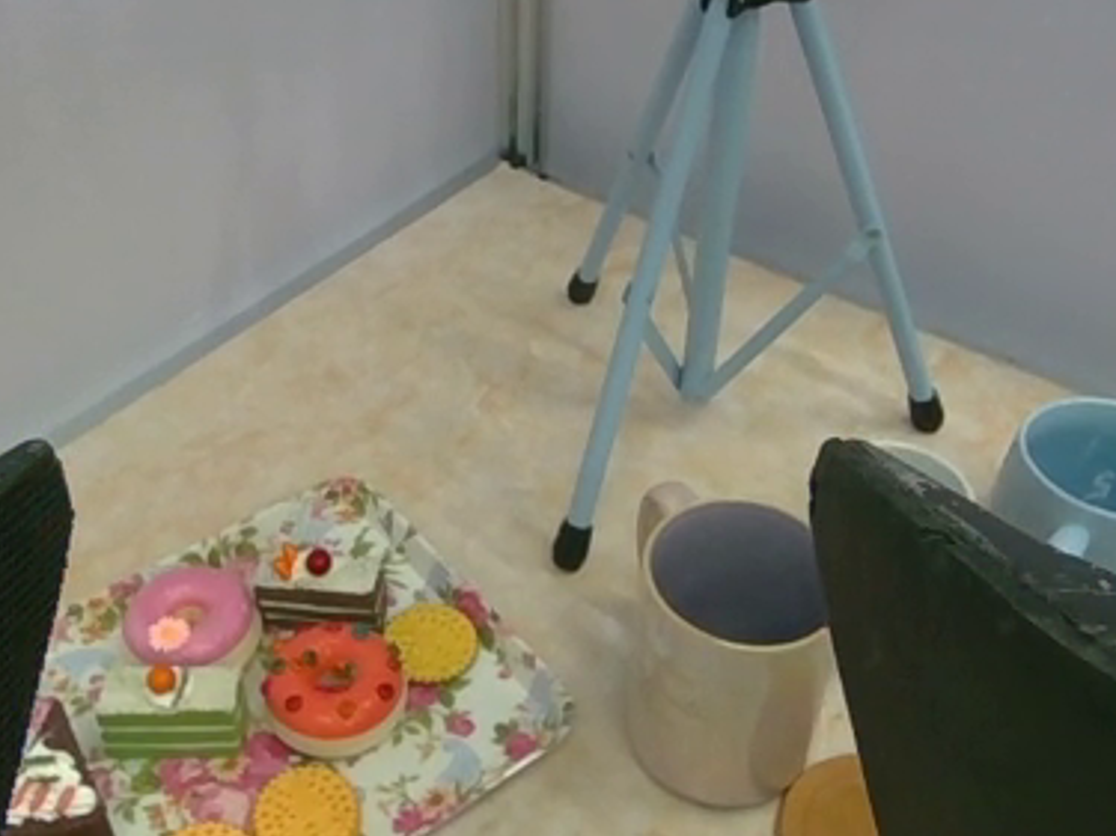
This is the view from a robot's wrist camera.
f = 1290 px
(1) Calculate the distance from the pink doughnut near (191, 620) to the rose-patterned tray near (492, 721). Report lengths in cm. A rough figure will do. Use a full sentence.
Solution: The estimated distance from the rose-patterned tray near (492, 721) to the pink doughnut near (191, 620) is 16 cm.
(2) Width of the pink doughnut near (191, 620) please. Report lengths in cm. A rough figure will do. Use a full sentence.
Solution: A gripper closing on the pink doughnut near (191, 620) needs an opening of about 6 cm.
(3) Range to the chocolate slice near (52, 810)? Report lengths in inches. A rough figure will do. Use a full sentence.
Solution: The chocolate slice near (52, 810) lies at roughly 22 in from the camera.
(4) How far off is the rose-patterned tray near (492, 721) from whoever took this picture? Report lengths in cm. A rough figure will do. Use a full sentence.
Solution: The range from the camera to the rose-patterned tray near (492, 721) is 62 cm.
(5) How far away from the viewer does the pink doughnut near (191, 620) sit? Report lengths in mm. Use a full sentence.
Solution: The distance from the camera to the pink doughnut near (191, 620) is 634 mm.
